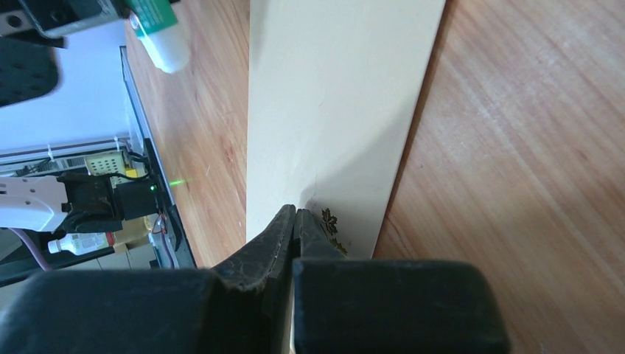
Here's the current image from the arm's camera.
### How much distance separates the camera from the point at (368, 189)? Reply in plain English.
Roughly 0.11 m from the viewpoint.

### Camera distance of the point at (398, 286)? Reply in plain English.
Depth: 0.03 m.

### As seen in the photo, which lies farther from the camera: the point at (123, 148) or the point at (262, 195)? Reply in plain English.
The farther one is the point at (123, 148).

